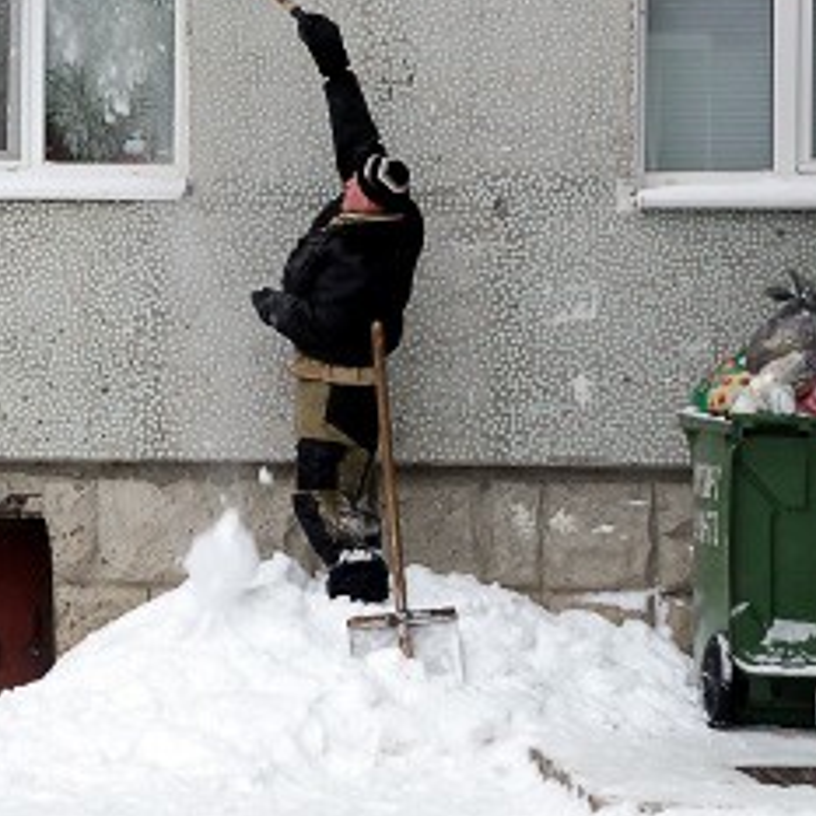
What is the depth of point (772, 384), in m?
18.453
